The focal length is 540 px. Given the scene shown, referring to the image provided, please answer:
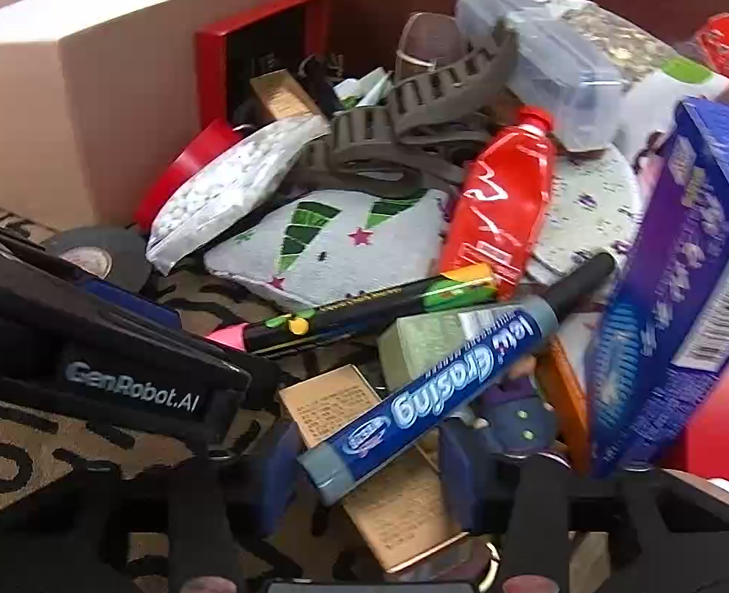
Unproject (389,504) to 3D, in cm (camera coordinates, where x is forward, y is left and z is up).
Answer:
(14.6, -0.7, -5.8)

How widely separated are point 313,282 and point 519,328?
89 mm

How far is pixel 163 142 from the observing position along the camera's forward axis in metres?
0.303

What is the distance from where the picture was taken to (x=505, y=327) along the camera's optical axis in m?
0.178

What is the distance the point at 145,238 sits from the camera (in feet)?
0.893

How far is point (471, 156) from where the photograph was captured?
0.249 m

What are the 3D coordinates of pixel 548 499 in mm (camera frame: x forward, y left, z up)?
(77, -28, -31)

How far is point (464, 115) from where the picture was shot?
0.725ft

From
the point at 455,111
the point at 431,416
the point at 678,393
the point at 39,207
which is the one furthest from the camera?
the point at 39,207

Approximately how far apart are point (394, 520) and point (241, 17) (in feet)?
0.992

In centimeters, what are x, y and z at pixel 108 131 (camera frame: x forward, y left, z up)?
(25.8, 13.5, 8.7)

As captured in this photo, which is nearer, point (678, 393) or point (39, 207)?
point (678, 393)

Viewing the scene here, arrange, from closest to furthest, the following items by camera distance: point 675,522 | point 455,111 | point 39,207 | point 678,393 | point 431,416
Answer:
point 675,522
point 678,393
point 431,416
point 455,111
point 39,207

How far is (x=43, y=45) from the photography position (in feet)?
0.686

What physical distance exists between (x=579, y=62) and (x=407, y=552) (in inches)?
8.21

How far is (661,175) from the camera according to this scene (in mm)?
136

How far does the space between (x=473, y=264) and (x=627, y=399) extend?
0.094 m

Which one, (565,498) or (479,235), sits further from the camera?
(479,235)

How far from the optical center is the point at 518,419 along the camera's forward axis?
18.1 cm

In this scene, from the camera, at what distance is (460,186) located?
255 mm

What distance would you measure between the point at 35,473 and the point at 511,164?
0.759ft

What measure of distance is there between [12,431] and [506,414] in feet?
0.642
